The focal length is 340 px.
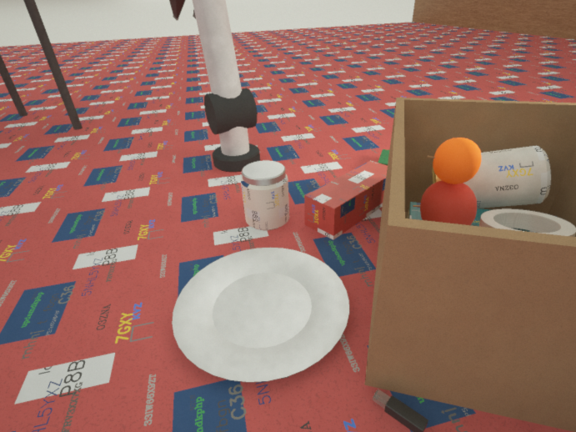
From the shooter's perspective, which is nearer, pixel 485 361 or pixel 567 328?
pixel 567 328

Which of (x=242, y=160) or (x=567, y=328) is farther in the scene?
(x=242, y=160)

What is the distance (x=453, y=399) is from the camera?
0.360 m

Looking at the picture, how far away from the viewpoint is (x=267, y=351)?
0.423 m

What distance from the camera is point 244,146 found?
0.884 meters

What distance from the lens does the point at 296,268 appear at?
54.7 centimetres

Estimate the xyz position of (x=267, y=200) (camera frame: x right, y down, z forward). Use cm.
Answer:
(-3.5, -2.7, 61.6)

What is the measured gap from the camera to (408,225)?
0.269 m

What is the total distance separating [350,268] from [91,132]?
1.081 metres

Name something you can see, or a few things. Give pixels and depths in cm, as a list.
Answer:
- jar [265, 194]: 60.9 cm
- plate [260, 314]: 47.7 cm
- box [346, 199]: 61.0 cm
- plug [401, 412]: 34.8 cm

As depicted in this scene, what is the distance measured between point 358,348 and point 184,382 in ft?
0.702

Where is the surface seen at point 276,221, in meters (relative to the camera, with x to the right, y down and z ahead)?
(-0.022, 0.010, 0.644)

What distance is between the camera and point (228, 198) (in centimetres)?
77.0

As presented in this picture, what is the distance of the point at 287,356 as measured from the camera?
0.411 meters

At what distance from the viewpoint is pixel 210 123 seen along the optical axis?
86.5cm

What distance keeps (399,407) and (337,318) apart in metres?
0.129

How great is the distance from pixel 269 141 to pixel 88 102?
1.019 meters

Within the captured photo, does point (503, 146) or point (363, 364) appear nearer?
point (363, 364)
